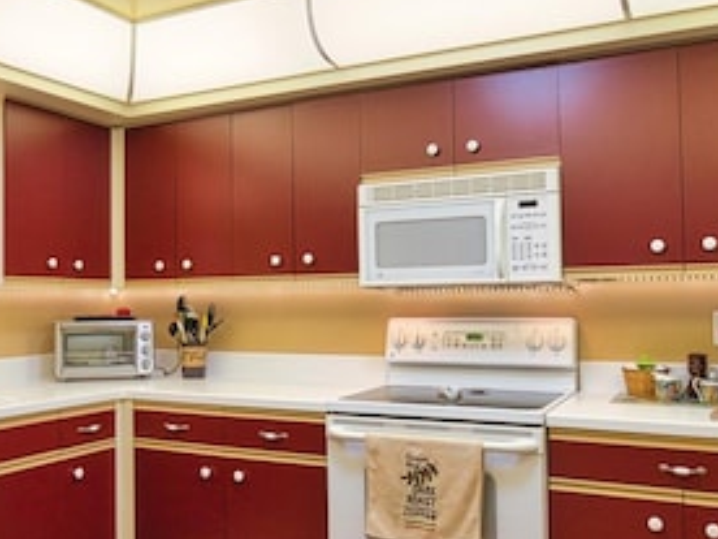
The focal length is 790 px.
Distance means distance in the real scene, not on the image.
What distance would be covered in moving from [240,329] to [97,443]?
0.91 metres

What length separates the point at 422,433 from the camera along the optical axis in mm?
2634

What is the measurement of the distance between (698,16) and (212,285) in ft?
7.17

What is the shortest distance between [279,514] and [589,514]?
1.10 m

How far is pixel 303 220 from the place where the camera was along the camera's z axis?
3322mm

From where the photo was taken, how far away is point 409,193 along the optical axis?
3.07 meters

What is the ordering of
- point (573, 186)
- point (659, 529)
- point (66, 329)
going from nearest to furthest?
point (659, 529) → point (573, 186) → point (66, 329)

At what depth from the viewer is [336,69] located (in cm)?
312

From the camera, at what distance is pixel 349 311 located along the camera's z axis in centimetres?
350

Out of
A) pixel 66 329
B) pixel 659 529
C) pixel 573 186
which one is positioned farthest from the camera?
pixel 66 329

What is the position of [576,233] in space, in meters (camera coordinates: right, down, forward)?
(0.76, -0.13, 2.87)

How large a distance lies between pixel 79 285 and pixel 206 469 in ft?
3.57

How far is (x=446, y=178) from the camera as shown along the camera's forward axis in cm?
303

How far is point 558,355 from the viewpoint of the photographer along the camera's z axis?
3.02m

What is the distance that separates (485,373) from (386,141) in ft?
3.27

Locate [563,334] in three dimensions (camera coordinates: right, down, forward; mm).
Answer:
(753, 244, 3032)

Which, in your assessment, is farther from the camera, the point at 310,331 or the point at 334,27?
the point at 310,331

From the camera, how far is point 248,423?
297cm

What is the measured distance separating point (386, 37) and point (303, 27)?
12.8 inches

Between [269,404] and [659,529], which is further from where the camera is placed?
[269,404]

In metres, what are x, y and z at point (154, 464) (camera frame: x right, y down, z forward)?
(-0.83, 0.79, 3.14)

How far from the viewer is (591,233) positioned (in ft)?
9.35
